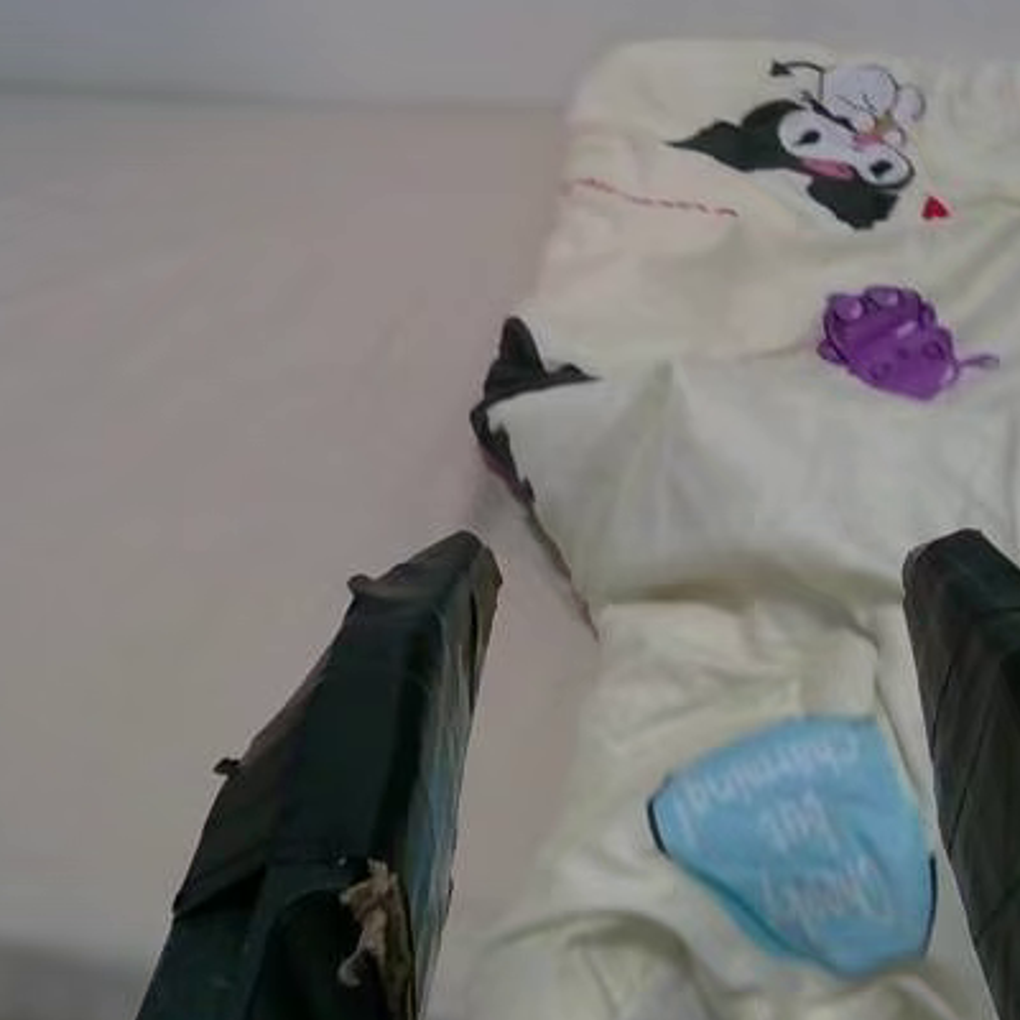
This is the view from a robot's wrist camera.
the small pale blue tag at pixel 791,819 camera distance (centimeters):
31
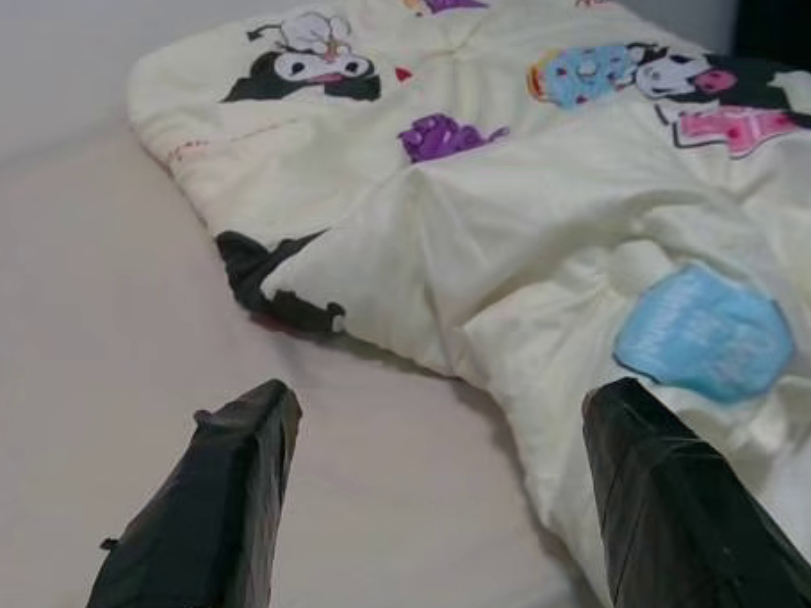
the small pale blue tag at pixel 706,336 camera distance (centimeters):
36
